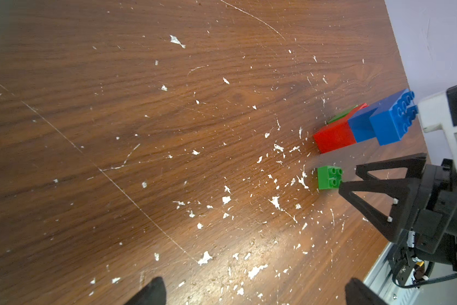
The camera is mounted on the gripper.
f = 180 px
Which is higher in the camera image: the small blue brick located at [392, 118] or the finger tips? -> the small blue brick located at [392, 118]
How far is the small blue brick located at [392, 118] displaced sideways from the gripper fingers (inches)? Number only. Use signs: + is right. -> 5.5
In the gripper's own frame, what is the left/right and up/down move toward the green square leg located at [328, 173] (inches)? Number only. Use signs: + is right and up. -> [4.4, -1.5]
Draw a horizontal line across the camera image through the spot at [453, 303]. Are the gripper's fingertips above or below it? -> above
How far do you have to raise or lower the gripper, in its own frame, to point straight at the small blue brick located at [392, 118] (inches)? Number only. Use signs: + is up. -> 1.9
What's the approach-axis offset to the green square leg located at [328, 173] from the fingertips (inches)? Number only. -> 7.1
